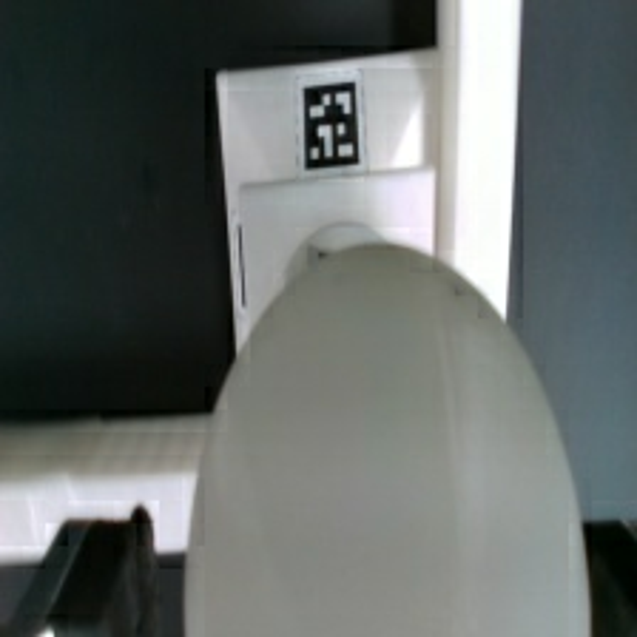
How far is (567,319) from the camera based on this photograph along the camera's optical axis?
202mm

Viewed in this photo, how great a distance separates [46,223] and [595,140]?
0.231 m

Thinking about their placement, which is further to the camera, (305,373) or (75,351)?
(75,351)

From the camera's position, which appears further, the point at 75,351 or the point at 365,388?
the point at 75,351

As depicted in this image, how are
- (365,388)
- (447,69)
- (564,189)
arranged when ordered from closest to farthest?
1. (365,388)
2. (447,69)
3. (564,189)

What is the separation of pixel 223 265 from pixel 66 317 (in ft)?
0.231

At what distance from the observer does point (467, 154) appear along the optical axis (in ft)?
0.514

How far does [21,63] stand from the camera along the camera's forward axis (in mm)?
178

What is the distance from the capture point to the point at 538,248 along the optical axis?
196mm

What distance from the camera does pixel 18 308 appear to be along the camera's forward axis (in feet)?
0.646

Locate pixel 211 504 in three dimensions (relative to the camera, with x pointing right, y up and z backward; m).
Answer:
(-0.016, -0.016, -0.066)

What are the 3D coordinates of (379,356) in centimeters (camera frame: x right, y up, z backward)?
(0.9, -0.4, -6.9)

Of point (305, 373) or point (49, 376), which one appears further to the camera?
point (49, 376)

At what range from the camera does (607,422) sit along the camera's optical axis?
0.212 m

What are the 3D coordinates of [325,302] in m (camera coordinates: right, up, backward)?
(0.000, 0.001, -0.071)

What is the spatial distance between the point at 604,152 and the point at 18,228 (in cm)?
24.7

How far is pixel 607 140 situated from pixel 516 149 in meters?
0.038

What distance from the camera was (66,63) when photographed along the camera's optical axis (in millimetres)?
179

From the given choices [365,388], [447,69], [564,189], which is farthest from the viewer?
[564,189]

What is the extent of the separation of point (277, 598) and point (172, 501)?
0.129 meters

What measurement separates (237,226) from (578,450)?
0.169m

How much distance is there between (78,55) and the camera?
178 mm

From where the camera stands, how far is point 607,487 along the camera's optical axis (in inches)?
8.62
